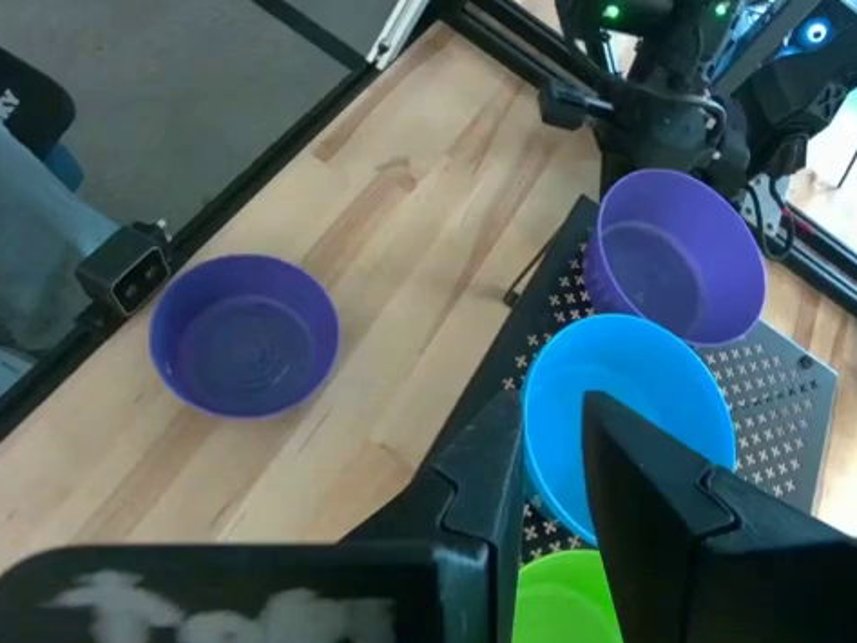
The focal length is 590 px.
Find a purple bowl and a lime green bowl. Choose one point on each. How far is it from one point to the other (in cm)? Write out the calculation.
Purple bowl: at (245, 325), depth ≈ 43.6 cm
Lime green bowl: at (568, 618), depth ≈ 27.9 cm
Offset in the image plane ≈ 26.3 cm
Depth offset = 43.6 − 27.9 = 15.7 cm
Distance = √(offset in the image plane² + depth offset²) = √(26.3² + 15.7²) = 30.6 cm
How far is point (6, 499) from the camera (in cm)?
34.9
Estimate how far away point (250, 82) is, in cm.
149.5
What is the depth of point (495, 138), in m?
0.60
